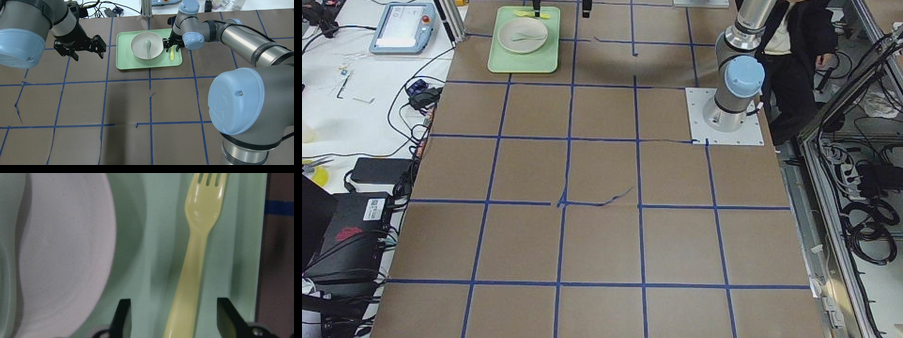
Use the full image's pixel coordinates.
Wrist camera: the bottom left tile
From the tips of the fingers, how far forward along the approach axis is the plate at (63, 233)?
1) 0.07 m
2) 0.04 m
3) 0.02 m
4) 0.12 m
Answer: 3
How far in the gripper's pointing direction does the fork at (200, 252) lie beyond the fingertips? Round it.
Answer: 0.01 m
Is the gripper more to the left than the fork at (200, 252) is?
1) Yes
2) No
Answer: 1
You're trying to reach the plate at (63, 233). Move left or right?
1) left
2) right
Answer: 1
